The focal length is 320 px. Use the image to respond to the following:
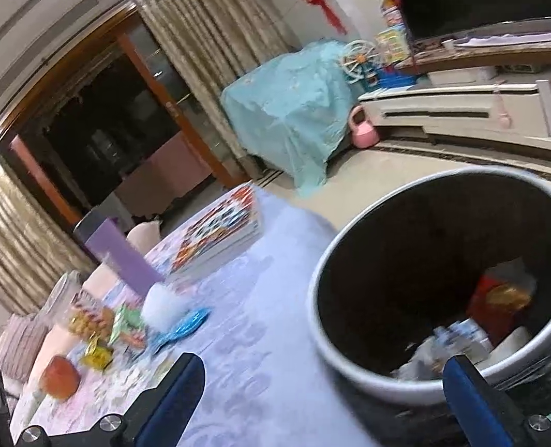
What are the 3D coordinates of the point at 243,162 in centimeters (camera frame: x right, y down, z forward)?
(-28.0, -52.9, 269.7)

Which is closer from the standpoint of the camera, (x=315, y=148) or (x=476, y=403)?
(x=476, y=403)

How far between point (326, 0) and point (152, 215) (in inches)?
120.50

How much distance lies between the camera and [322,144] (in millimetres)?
1799

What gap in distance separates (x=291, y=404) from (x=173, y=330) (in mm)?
230

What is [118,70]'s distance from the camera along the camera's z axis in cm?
292.1

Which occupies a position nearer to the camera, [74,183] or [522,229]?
[522,229]

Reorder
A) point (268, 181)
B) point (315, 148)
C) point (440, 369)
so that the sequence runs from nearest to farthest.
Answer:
point (440, 369) → point (315, 148) → point (268, 181)

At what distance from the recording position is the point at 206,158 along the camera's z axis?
9.181 ft

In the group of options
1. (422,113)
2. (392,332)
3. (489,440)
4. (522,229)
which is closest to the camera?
(489,440)

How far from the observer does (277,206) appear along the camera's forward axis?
524 millimetres

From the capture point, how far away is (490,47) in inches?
32.56

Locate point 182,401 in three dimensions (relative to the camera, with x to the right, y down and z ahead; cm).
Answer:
(-3.2, 5.6, 8.9)

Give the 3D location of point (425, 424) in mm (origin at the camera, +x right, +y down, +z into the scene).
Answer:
(70, 96, 118)

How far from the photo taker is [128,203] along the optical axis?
3630 mm

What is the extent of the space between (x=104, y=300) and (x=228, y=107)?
195.8cm

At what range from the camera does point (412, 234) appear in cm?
27.8

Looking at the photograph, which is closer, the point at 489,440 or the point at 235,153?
the point at 489,440

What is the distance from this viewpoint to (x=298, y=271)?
31.1 cm

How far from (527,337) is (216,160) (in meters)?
2.79

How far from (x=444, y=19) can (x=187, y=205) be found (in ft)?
10.50

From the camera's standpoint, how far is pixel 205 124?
8.997 ft

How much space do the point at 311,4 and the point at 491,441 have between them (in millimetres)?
2299
